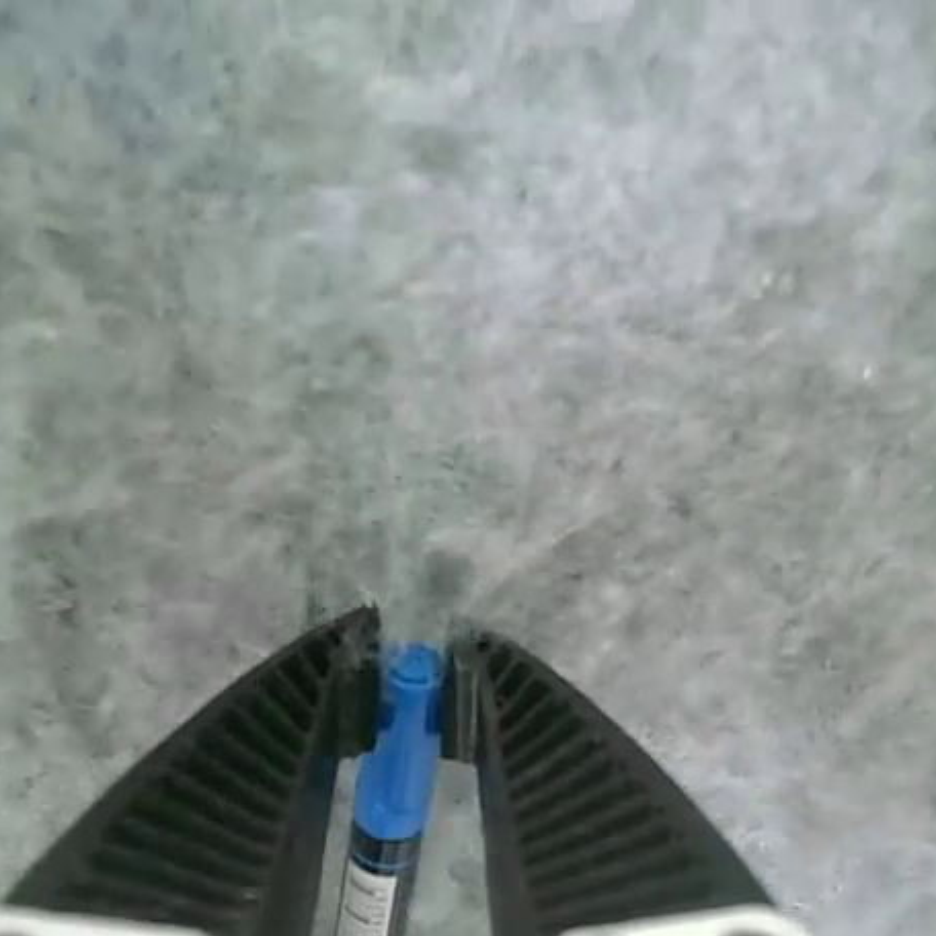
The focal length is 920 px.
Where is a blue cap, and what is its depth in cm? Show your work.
Position in the image: (397, 778)
Edge pixels: (384, 837), (424, 645)
Span in pixels = sqrt((424 - 384)^2 + (837 - 645)^2) = 196 px
Real span ≈ 2.7 cm
Distance from the camera = focal length * real span / span in pixels = 920 * 2.7 / 196 = 12.7 cm
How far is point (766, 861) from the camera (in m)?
0.153
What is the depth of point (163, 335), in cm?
13.2
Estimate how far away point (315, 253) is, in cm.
12.8
